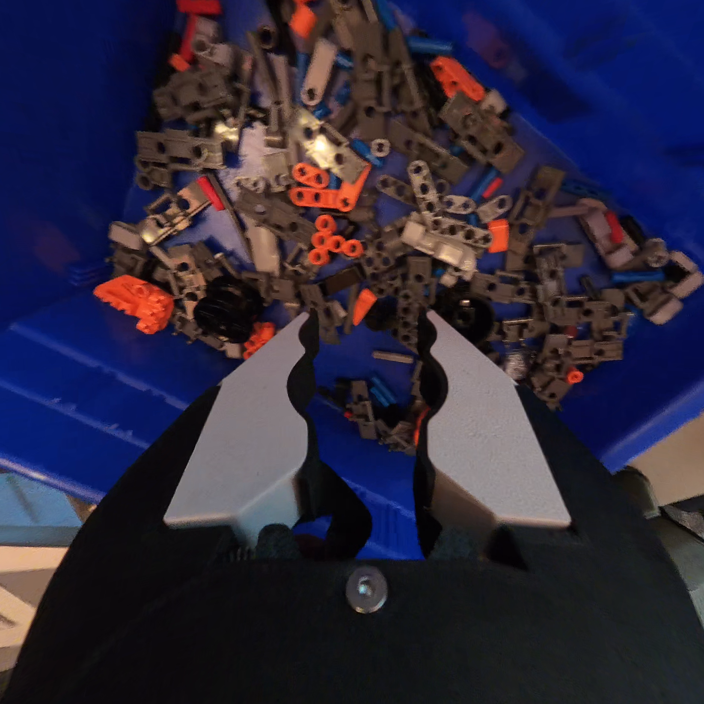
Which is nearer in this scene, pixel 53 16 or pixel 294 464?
pixel 294 464

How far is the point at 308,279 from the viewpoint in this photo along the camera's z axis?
183mm

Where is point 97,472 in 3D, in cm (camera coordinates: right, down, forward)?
(-9.5, 4.5, 13.6)

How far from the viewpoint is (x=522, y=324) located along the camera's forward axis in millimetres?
184

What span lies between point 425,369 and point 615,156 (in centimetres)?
11.6

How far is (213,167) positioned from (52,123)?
0.053m

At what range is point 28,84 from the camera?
10.9 cm

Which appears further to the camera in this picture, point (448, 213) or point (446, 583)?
point (448, 213)

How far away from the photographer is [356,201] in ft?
0.538

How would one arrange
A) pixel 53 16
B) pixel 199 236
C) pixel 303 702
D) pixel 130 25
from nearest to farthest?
pixel 303 702 < pixel 53 16 < pixel 130 25 < pixel 199 236

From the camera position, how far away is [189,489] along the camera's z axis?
0.226 ft

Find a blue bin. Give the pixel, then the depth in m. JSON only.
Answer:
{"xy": [92, 383], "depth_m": 0.158}

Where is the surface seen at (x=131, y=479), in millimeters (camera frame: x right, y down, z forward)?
(-43, 25, 71)

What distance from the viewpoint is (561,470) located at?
0.223 feet

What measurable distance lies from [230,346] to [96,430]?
74mm

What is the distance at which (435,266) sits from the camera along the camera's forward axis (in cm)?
17.2

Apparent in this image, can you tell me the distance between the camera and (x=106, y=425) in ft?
0.489

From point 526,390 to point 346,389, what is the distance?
0.134 m
